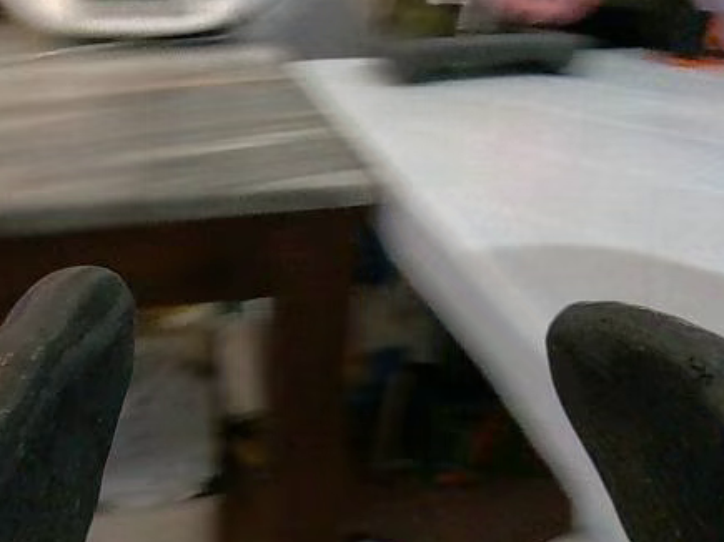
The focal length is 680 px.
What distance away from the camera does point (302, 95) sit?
1.845 feet

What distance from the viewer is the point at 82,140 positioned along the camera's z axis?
1.437ft

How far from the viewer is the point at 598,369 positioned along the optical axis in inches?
3.70

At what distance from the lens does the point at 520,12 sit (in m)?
0.701

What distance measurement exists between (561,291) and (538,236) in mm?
54

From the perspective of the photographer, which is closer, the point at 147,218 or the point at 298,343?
the point at 147,218

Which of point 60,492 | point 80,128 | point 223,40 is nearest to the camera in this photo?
point 60,492

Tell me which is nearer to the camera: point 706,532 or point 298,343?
point 706,532

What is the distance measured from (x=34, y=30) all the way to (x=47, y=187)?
49.9 centimetres

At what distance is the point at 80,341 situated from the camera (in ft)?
0.251

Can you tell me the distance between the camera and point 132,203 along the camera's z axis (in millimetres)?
365

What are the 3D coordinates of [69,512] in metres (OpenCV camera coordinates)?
(-0.033, 0.028, 0.074)

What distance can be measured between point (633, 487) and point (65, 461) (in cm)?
6.8

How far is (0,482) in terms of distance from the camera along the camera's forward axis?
5.8 centimetres

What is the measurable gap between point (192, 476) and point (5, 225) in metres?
0.540

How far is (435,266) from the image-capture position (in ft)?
1.175

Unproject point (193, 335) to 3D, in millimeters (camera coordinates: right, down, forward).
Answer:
(-255, 97, 1002)

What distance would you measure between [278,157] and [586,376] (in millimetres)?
352

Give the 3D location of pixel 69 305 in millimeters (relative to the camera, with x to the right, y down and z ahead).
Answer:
(-37, 4, 82)

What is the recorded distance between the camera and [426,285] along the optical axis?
36.8 centimetres

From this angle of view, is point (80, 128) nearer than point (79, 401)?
No

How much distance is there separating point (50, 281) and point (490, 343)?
240mm

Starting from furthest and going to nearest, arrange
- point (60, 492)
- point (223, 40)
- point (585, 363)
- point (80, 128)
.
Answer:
point (223, 40), point (80, 128), point (585, 363), point (60, 492)
